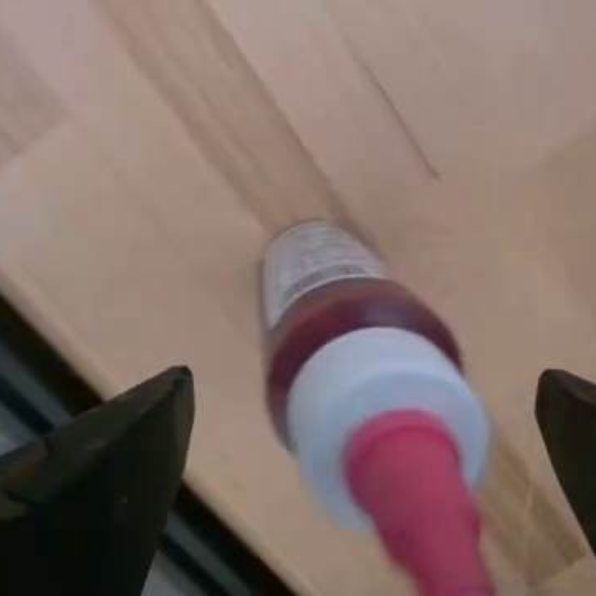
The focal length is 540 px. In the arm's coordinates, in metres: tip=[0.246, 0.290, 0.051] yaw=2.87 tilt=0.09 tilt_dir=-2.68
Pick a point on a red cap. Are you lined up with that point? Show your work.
Red cap: pixel (409, 487)
Going straight down, the gripper lands at: (378, 390)
Offset right in the image ≈ -0.003 m
Offset up in the image ≈ 0.006 m (as if seen from straight overhead; perspective puts the point's pixel below the landing spot)
Image right, in the arm's axes = (cos(yaw), sin(yaw)) = (cos(2.87), sin(2.87)) = (-0.963, 0.268)
Image up, in the arm's axes = (-sin(yaw), cos(yaw)) = (-0.268, -0.963)
Move = offset right × image right + offset up × image up = -0.003 × (-0.963, 0.268) + 0.006 × (-0.268, -0.963) = (0.001, -0.007) m
New position = tip + move = (0.246, 0.290) + (0.001, -0.007) = (0.247, 0.283) m
Length of the move = √(0.001² + (-0.007)²) = 0.007 m
Lined up (within 0.02 m)? 0.007 < 0.02, so yes
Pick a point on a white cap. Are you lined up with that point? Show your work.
White cap: pixel (379, 371)
Going straight down, the gripper lands at: (378, 390)
Offset right in the image ≈ -0.005 m
Offset up in the image ≈ 0.016 m
Image right, in the arm's axes = (cos(yaw), sin(yaw)) = (cos(2.87), sin(2.87)) = (-0.963, 0.268)
Image up, in the arm's axes = (-sin(yaw), cos(yaw)) = (-0.268, -0.963)
Move = offset right × image right + offset up × image up = -0.005 × (-0.963, 0.268) + 0.016 × (-0.268, -0.963) = (0.001, -0.017) m
New position = tip + move = (0.246, 0.290) + (0.001, -0.017) = (0.247, 0.273) m
Length of the move = √(0.001² + (-0.017)²) = 0.017 m
Lined up (within 0.02 m)? 0.017 < 0.02, so yes
